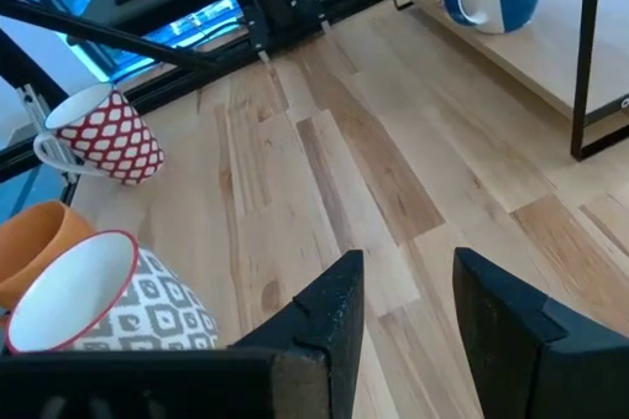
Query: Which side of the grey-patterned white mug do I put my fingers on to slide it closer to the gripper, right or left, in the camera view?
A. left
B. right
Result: A
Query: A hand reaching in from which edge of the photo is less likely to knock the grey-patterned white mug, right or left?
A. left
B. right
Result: B
